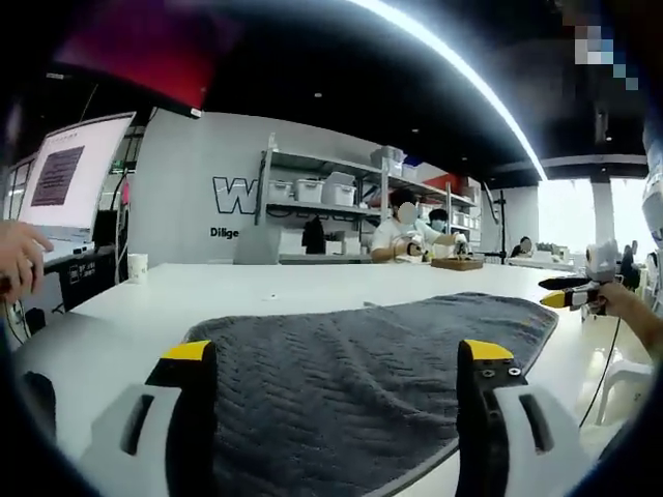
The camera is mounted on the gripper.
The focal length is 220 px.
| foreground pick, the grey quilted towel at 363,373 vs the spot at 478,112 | The grey quilted towel at 363,373. |
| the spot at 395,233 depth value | 1.88 m. |
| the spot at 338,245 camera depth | 3.17 m. |
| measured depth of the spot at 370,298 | 0.56 m. |
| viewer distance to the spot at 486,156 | 3.80 m. |
